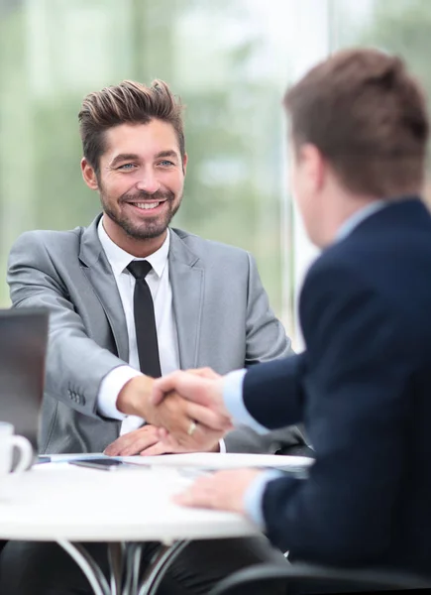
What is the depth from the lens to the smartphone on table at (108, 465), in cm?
214.1
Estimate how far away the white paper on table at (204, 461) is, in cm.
217.5
